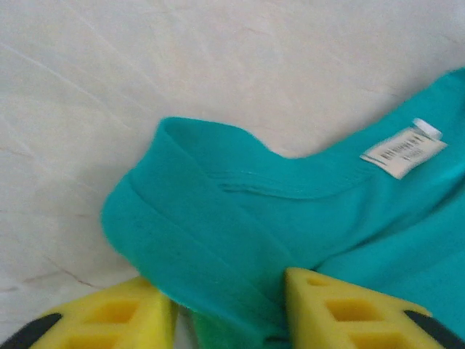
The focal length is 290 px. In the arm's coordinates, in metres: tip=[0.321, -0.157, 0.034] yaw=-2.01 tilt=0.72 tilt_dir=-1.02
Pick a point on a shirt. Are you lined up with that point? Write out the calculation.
Shirt: at (240, 218)
Going straight down, the gripper lands at: (230, 283)
Gap right in the image: about 0.001 m
Gap up in the image: about 0.021 m
Image right, in the arm's axes = (cos(yaw), sin(yaw)) = (cos(-2.01), sin(-2.01)) = (-0.425, -0.905)
Image up, in the arm's axes = (-sin(yaw), cos(yaw)) = (0.905, -0.425)
Move = gap right * image right + gap up * image up = 0.001 * (-0.425, -0.905) + 0.021 * (0.905, -0.425) = (0.019, -0.010) m
Goal = tip + move = (0.321, -0.157) + (0.019, -0.010) = (0.340, -0.167) m
Length of the move = sqrt(0.019^2 + (-0.010)^2) = 0.021 m
Lined up (within 0.02 m)? 0.021 >= 0.02, so no
